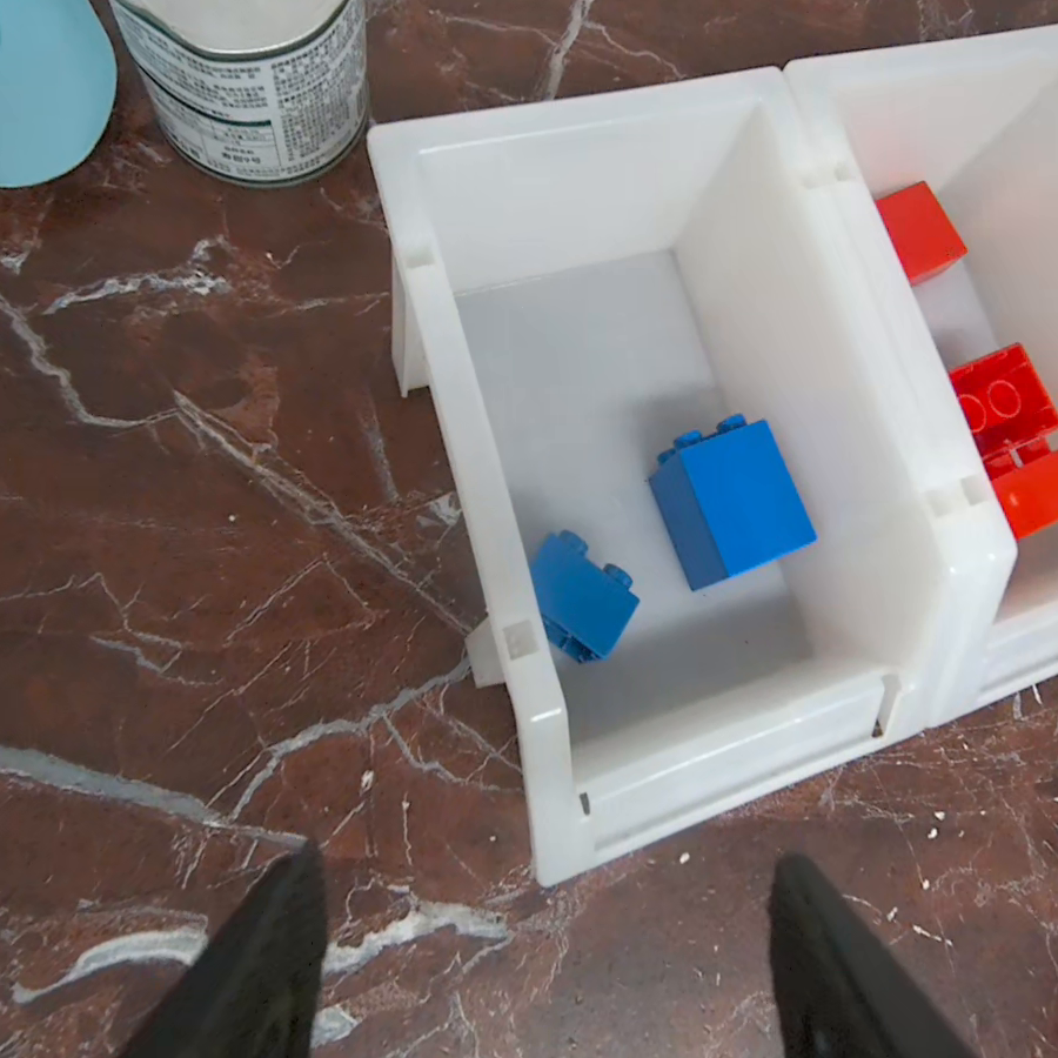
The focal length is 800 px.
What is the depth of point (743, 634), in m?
0.26
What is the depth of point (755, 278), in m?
0.25
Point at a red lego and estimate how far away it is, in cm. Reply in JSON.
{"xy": [930, 245], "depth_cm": 29.9}
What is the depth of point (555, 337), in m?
0.28
